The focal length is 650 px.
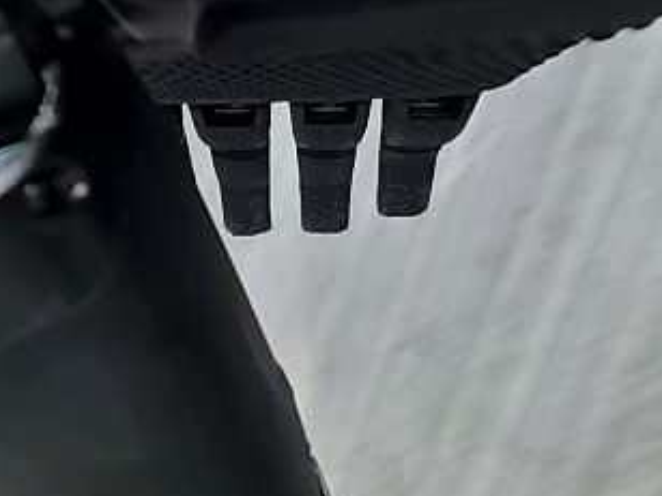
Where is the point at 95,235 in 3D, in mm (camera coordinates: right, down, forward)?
(-19, -1, 52)

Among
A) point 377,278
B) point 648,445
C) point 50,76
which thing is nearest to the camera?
point 50,76

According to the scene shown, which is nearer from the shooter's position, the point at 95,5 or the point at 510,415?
the point at 95,5

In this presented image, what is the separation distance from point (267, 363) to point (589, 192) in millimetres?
662

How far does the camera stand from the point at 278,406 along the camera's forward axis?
0.072 m

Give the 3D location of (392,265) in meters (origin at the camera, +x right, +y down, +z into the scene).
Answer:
(0.072, 0.021, 0.792)

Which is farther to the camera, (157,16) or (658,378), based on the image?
(658,378)

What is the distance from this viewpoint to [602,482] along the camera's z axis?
1.971 ft

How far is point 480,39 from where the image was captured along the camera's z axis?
63 millimetres

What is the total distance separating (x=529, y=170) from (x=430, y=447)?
31.8cm

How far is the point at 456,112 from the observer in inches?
5.03

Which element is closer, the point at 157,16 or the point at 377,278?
the point at 157,16

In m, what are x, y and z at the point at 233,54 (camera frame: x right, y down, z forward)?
(-0.010, -0.019, 0.062)

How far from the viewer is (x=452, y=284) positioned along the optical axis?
74.0 cm

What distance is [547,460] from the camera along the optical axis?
63.3cm

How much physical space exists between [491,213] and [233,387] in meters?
0.695

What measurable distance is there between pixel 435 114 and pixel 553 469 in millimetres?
585

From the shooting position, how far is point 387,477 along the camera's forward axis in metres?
0.726

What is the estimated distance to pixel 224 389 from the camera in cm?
6.4

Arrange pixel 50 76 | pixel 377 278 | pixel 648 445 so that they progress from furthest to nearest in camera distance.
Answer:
1. pixel 377 278
2. pixel 648 445
3. pixel 50 76

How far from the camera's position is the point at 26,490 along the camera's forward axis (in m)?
0.058

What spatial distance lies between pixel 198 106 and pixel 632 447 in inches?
23.55

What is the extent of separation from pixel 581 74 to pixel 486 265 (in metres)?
0.222
